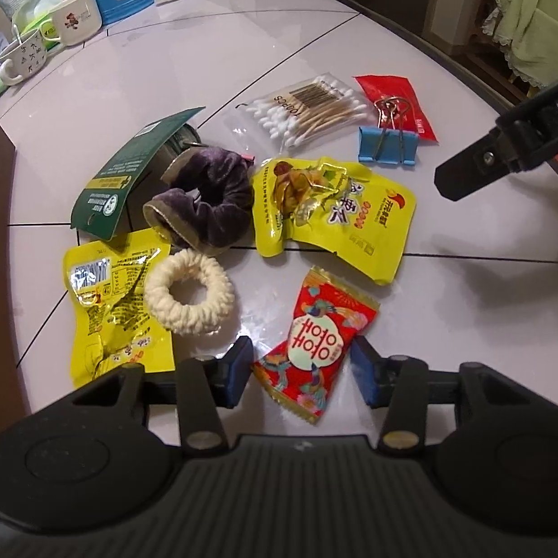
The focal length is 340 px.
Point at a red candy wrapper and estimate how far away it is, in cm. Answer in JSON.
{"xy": [298, 373], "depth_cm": 15.0}
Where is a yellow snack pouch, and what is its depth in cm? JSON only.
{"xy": [340, 208], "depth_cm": 18.3}
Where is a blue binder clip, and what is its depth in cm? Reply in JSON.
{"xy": [383, 144], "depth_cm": 21.8}
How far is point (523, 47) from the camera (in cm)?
117.8
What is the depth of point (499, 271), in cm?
19.1
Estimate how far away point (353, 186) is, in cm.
19.7
